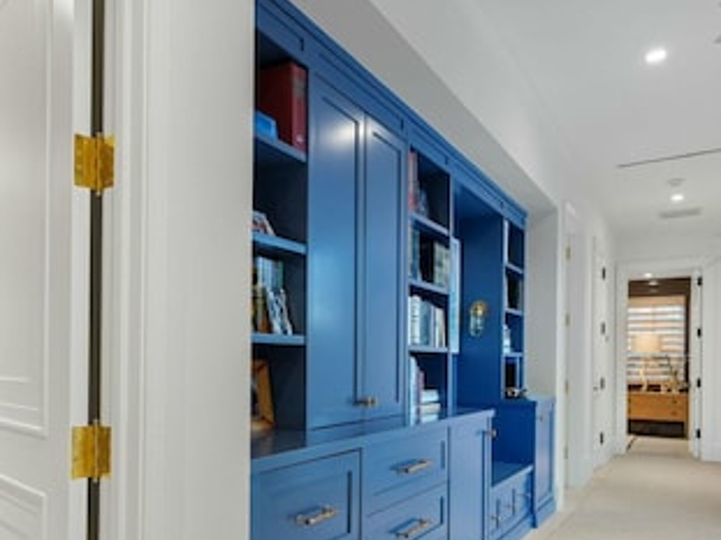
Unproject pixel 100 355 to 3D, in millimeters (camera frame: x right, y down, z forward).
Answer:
(-543, 177, 1254)

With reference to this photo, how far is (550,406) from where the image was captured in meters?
4.86

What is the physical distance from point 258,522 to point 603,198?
6.29 metres

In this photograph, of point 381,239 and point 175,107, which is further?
point 381,239

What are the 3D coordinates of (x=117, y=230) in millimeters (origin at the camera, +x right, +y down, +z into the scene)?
(-500, -80, 1264)

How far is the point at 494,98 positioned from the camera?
11.9 feet

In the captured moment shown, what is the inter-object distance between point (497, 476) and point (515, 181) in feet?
6.09

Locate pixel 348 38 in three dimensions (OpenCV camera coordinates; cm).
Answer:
(-7, -80, 243)

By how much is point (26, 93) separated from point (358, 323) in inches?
54.3

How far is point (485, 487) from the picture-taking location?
3.40m

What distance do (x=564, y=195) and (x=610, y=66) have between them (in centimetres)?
156

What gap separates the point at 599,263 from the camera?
7398mm

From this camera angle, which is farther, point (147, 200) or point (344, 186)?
point (344, 186)

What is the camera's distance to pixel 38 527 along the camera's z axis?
126 cm

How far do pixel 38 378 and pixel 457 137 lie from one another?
2644 mm

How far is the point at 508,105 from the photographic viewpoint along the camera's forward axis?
3.88m

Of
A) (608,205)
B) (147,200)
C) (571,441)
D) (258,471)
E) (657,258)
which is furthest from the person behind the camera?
(657,258)

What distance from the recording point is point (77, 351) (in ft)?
3.96

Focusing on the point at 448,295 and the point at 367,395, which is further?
the point at 448,295

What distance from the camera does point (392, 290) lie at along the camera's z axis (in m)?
2.71

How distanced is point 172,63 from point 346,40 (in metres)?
1.16

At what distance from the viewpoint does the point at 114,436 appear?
1.21 metres

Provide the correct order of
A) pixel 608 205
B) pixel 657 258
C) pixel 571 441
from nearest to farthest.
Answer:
pixel 571 441, pixel 608 205, pixel 657 258
